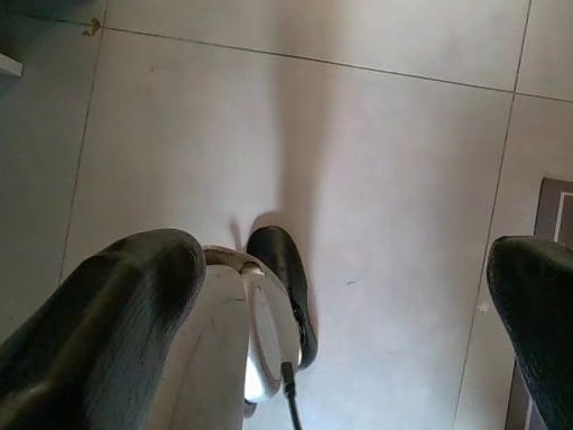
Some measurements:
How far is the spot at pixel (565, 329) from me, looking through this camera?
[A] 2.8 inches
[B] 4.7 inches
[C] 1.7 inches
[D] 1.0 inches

[A] 2.8 inches

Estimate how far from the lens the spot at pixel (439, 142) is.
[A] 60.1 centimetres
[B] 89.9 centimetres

[A] 60.1 centimetres

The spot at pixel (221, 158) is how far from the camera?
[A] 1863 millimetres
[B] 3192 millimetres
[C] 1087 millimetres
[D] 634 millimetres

[D] 634 millimetres

